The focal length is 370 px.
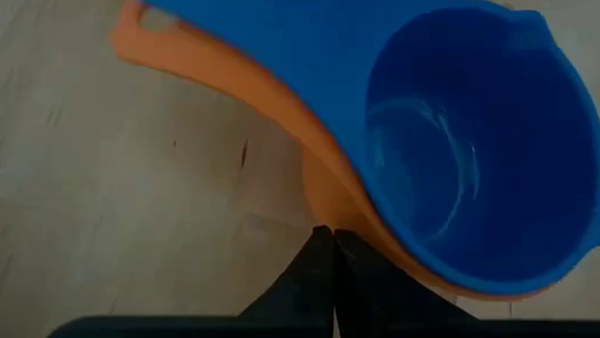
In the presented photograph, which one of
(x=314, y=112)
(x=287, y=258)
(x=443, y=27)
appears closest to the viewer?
(x=314, y=112)

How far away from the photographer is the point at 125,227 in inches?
4.65

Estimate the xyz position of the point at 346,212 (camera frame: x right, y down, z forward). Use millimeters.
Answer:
(13, 12, 107)

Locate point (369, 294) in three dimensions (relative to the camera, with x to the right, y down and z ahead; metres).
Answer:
(0.013, 0.023, 0.067)

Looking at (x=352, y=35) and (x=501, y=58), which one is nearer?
(x=352, y=35)

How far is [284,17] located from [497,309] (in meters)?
0.140

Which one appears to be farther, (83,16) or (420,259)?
(83,16)

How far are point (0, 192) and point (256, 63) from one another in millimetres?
89

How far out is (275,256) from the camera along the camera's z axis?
0.424ft

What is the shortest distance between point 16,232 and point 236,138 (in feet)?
0.239

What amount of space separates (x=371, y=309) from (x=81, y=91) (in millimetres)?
116

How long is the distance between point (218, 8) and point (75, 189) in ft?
0.244

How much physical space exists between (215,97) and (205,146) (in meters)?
0.019

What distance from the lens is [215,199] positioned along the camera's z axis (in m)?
0.128

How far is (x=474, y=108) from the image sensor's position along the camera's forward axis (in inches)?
5.25

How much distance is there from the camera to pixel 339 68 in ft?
0.288

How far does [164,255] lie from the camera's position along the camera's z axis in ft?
0.391

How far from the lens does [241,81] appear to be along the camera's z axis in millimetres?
87

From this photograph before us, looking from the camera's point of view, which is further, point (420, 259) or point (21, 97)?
point (21, 97)

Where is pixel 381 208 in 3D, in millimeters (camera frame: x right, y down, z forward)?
(19, 9, 85)

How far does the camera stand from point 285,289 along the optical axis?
0.068m

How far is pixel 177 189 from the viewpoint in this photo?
126 millimetres

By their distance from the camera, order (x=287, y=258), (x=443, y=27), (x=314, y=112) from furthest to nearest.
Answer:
1. (x=287, y=258)
2. (x=443, y=27)
3. (x=314, y=112)
